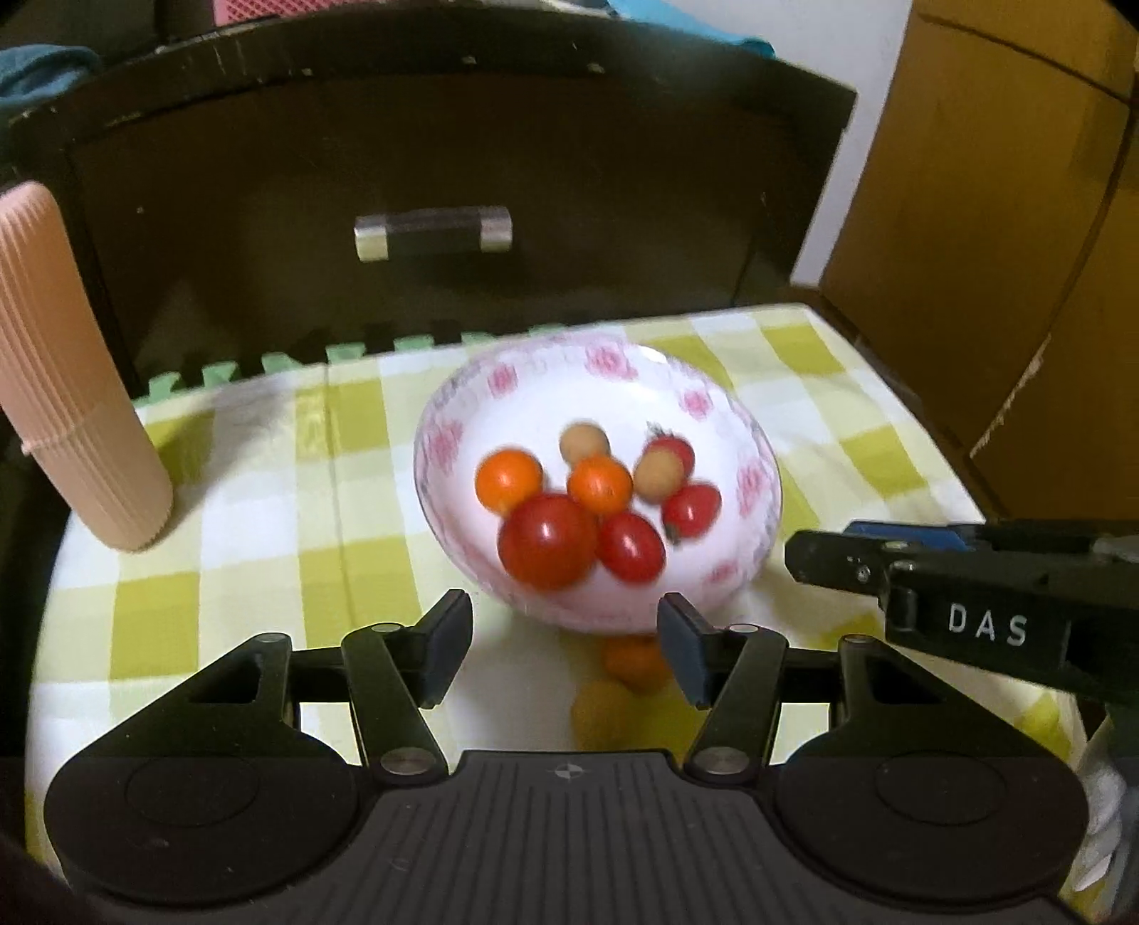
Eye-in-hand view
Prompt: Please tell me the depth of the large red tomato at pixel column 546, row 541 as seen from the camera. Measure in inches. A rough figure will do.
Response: 8 inches.

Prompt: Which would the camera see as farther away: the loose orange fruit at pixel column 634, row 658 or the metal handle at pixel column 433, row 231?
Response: The metal handle.

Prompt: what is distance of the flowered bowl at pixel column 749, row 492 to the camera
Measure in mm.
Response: 259 millimeters.

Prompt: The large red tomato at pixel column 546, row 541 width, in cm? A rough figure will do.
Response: 4 centimeters.

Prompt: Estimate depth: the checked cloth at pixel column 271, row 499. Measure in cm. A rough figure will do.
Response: 24 centimeters.

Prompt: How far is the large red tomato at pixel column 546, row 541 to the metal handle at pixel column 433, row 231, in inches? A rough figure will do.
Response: 7 inches.

